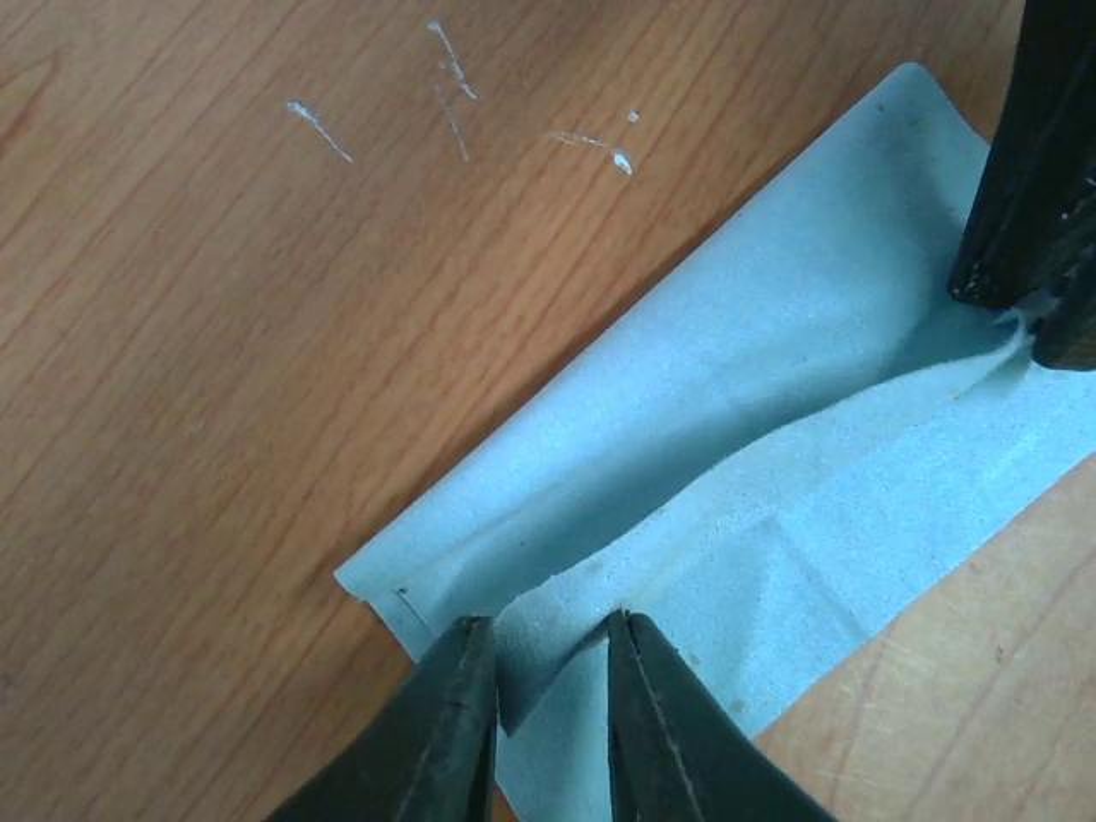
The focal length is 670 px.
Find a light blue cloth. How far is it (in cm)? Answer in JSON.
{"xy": [797, 435], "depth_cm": 10.8}
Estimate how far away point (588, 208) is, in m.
0.125
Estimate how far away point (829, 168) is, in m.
0.123
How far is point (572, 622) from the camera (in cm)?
9.5
